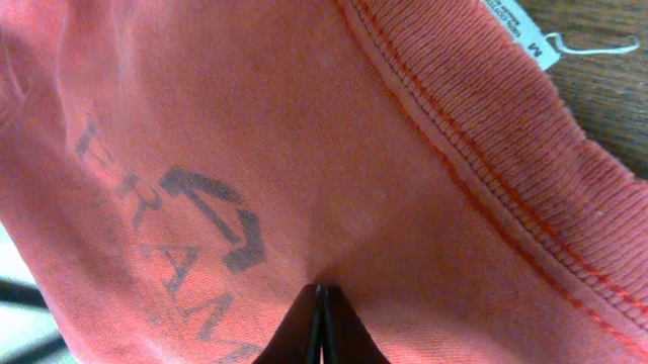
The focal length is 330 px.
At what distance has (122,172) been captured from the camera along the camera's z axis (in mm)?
134

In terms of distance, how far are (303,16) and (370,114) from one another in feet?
0.116

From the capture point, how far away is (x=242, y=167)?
0.110m

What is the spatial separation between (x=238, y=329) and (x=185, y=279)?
2.8cm

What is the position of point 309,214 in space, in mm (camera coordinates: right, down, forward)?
(-4, 11, 102)

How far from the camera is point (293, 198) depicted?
10.4cm

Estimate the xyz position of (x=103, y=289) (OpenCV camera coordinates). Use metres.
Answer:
(-0.091, 0.045, 0.136)

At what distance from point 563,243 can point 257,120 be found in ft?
0.299

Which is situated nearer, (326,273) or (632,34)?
(632,34)

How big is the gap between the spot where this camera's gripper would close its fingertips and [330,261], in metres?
0.012

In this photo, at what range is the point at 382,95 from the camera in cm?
9.2

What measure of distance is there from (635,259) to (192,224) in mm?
127

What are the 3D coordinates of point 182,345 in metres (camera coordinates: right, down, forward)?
(-0.053, 0.062, 0.124)

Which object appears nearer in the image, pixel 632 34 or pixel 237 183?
pixel 632 34

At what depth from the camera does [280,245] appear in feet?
0.349

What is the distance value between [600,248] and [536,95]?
0.040 m

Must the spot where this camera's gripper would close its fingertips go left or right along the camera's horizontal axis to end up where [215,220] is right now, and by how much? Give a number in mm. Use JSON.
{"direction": "left", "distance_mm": 37}

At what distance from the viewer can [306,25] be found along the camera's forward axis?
0.097m

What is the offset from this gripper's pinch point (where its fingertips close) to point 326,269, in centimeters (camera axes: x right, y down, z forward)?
(0.2, -0.8, 0.6)

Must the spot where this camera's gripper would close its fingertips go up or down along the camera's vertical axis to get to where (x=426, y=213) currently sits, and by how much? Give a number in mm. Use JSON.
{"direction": "up", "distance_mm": 26}

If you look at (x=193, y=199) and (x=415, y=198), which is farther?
(x=193, y=199)

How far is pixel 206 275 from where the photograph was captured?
4.66 inches

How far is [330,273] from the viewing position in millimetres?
100

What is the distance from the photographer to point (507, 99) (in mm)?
83

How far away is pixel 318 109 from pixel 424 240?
0.049 m
